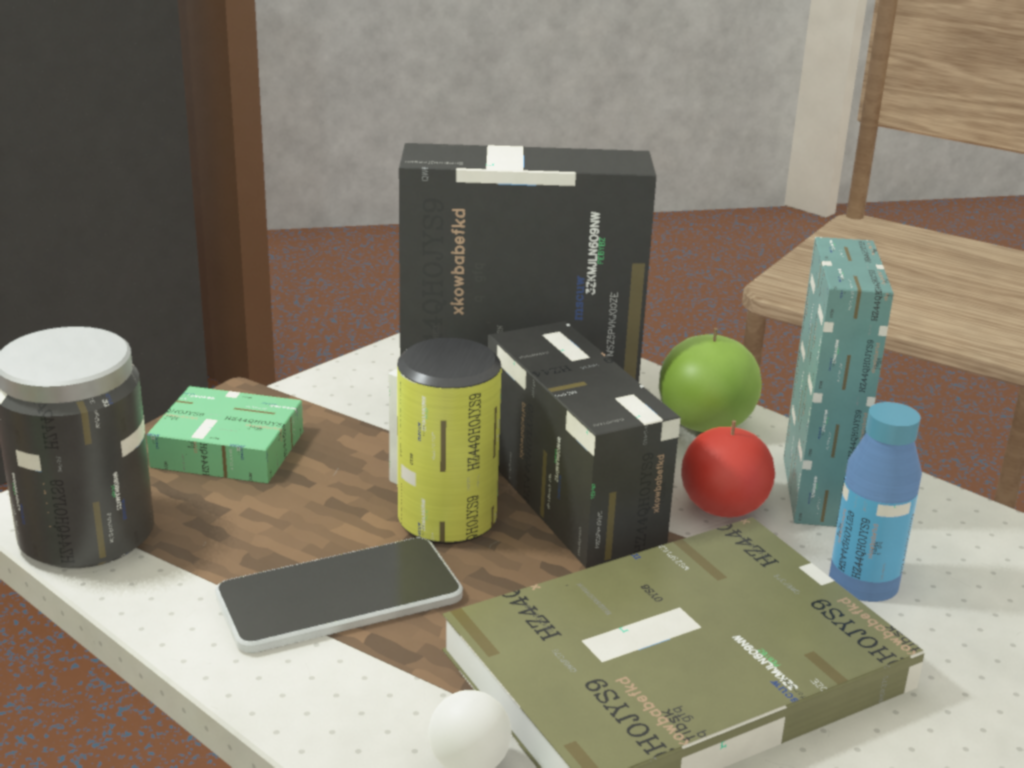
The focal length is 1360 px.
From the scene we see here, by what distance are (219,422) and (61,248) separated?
4.394 feet

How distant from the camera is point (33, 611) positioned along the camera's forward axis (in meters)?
1.954

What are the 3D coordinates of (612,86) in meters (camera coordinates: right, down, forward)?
(0.246, -0.729, 3.337)

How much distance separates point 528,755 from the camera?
71.7 cm

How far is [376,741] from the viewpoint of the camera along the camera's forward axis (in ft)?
2.378

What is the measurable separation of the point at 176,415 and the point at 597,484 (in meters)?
0.324

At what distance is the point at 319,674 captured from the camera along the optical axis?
77.2 centimetres

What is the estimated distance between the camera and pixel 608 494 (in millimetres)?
851

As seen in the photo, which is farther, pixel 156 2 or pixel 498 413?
pixel 156 2

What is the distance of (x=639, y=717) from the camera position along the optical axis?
2.325 feet

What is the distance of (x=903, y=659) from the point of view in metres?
0.760

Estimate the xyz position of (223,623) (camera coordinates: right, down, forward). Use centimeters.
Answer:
(-17.2, 14.2, 81.0)

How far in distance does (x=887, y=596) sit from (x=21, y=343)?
55.9 centimetres

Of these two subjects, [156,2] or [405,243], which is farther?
[156,2]

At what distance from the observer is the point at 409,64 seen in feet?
10.515

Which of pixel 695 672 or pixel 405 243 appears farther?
pixel 405 243

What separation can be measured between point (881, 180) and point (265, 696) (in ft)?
10.355
